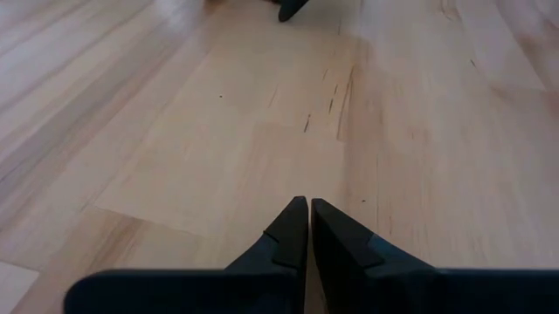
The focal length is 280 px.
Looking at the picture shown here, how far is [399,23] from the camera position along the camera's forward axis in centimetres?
23.9

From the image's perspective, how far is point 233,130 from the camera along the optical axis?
0.141 metres

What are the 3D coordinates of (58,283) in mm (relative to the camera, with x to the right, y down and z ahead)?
(-72, 40, 91)

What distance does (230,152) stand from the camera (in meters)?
0.132

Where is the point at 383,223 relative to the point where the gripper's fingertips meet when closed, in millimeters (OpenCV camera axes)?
(32, 7, 7)

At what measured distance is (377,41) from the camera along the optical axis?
214 mm

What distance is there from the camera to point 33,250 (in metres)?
0.096

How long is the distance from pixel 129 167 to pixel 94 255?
0.039 meters

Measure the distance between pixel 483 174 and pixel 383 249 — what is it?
107mm

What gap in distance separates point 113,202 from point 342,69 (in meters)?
0.150

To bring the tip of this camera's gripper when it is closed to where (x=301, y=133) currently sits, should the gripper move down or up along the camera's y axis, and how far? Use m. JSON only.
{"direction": "up", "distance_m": 0.033}

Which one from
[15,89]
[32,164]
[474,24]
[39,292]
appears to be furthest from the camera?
[474,24]

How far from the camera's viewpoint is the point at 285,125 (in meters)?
0.147

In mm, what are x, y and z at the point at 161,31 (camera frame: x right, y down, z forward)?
(-83, -88, 193)

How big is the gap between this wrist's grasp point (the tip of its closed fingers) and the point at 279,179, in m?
0.022

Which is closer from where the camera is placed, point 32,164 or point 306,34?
point 32,164

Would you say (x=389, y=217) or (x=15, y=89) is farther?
(x=15, y=89)

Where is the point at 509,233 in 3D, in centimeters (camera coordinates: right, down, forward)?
(9.7, 3.1, 11.9)

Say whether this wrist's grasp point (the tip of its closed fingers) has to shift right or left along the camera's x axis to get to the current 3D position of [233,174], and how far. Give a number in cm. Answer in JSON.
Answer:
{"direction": "left", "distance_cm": 3.1}

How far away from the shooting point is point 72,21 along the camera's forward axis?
191 mm

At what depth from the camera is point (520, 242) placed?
117 millimetres

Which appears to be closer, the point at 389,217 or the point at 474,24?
the point at 389,217

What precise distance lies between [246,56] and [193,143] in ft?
0.264

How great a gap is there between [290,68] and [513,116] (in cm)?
14.0

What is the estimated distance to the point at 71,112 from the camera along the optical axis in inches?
5.45

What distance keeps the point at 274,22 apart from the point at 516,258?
8.09 inches

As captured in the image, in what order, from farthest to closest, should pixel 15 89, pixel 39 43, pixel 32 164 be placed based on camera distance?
1. pixel 39 43
2. pixel 15 89
3. pixel 32 164
